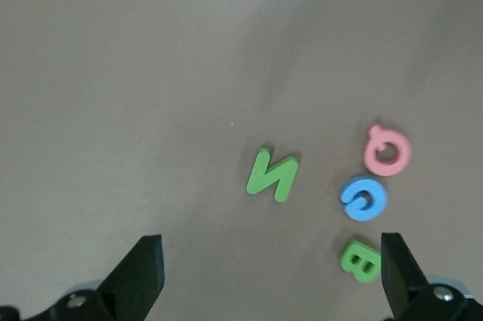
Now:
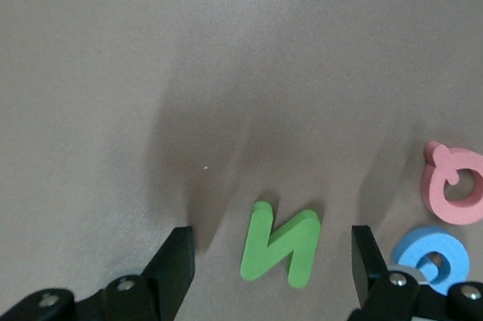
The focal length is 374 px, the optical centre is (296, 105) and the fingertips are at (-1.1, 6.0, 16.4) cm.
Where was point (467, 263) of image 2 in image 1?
[385, 200]
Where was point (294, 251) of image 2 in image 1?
[280, 179]
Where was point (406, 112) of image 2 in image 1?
[358, 103]
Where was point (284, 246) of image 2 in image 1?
[274, 176]
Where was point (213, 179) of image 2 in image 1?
[235, 131]
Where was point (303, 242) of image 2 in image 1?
[286, 175]
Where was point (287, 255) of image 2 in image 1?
[275, 181]
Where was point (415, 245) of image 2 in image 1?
[353, 185]
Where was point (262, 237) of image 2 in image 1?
[262, 169]
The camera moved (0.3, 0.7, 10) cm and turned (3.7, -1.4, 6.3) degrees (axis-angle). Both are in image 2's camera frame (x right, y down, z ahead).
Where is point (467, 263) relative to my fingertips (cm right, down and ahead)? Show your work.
Same point in image 1: (385, 200)
Lens distortion: small
Without the rotation = (385, 200) rotated by (-3.7, 1.4, -6.3) degrees = (408, 216)
Shift in x = 408 − 467 = -59 px
Pixels from centre = 408 − 296 = 112 px
Depth = (focal length × move right − pixels from centre × move ahead) / shift = (374 × 0.3 − 112 × 10) / (-59) = (112.2 − 1120) / (-59) = -1007.8 / (-59) = 17.1 cm
Right of the camera ≈ 7.9 cm
Down from the camera ≈ 7.4 cm
From the fingertips = (right, down, depth) − fingertips = (7.9, 7.4, 17.1) − (-1.1, 6.0, 16.4) = (9.0, 1.4, 0.7) cm
Between the fingers? no
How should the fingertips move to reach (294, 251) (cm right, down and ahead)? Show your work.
Same point in image 1: (280, 179)
Lens distortion: small
Without the rotation = (280, 179) rotated by (-3.7, 1.4, -6.3) degrees = (299, 205)
Shift in y = 205 − 251 = -46 px
Pixels from centre = 205 − 105 = 100 px
Depth = (focal length × move down − pixels from centre × move ahead) / shift = (374 × 0.7 − 100 × 10) / (-46) = (261.8 − 1000) / (-46) = -738.2 / (-46) = 16.0 cm
Right of the camera = (x − centre x) × depth / focal length = (294 − 296) × 16.0 / 374 = -0.1 cm
Down from the camera = (y − centre y) × depth / focal length = (251 − 105) × 16.0 / 374 = 6.2 cm
From the fingertips = (right, down, depth) − fingertips = (-0.1, 6.2, 16.0) − (-1.1, 6.0, 16.4) = (1.0, 0.2, -0.4) cm
Between the fingers? yes
